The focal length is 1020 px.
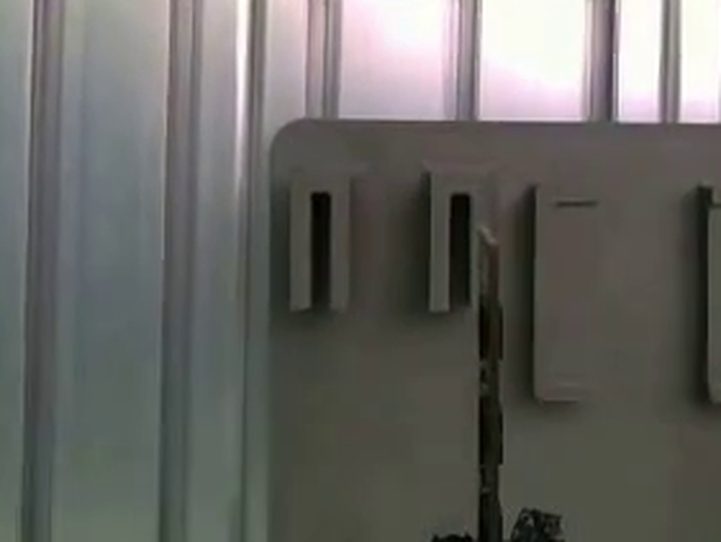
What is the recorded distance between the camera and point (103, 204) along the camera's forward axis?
29.2cm

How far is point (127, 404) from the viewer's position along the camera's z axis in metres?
0.299

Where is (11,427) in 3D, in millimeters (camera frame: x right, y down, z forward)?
(-99, 44, 302)

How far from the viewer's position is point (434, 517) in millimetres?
293

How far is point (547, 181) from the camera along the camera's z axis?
27.8 centimetres

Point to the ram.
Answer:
(491, 381)

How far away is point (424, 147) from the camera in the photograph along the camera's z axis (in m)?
0.279

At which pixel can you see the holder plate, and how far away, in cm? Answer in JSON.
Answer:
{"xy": [653, 419], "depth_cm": 28.6}

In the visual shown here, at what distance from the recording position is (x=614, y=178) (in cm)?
27.7

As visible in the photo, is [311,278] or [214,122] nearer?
[311,278]

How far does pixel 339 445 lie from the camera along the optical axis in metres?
0.291

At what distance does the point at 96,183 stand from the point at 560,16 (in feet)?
0.459

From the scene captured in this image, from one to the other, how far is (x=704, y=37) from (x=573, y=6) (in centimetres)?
3.8

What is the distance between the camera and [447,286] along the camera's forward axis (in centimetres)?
26.4

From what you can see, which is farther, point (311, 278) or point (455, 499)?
point (455, 499)

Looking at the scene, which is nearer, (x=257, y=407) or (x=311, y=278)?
(x=311, y=278)

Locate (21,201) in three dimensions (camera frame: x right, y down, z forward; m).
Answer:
(-0.096, -0.020, 0.293)

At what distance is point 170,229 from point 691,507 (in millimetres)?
166

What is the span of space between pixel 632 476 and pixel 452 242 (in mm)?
85
